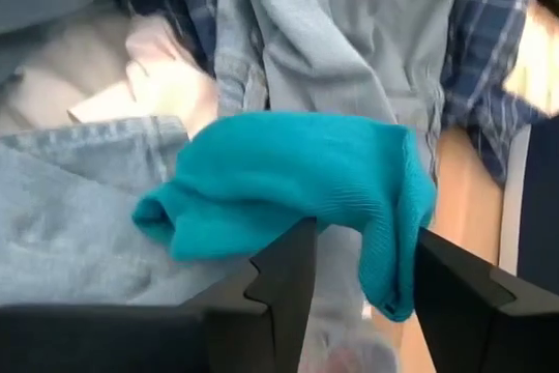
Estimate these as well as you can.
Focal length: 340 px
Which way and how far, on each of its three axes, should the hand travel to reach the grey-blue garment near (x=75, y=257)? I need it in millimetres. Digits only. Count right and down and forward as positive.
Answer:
-112, 18, 20
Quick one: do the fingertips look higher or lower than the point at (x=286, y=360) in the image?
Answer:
higher
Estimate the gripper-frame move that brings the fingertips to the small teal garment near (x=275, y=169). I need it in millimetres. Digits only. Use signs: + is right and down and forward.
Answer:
-28, -21, 15
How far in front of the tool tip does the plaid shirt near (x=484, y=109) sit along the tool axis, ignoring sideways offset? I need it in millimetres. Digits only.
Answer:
239
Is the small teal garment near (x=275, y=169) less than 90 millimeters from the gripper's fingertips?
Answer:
yes
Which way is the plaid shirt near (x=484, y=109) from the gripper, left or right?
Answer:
right
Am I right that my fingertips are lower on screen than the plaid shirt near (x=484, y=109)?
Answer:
yes
